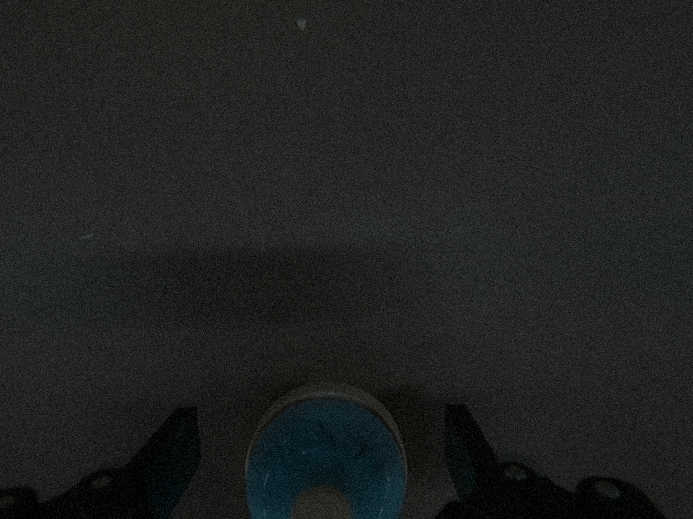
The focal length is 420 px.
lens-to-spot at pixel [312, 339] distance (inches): 6.9
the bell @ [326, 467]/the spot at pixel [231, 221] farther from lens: spot at pixel [231, 221]
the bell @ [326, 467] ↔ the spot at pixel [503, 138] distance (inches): 5.7
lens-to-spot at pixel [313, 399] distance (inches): 6.3
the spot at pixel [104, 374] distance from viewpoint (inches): 6.9
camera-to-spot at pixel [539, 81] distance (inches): 6.9
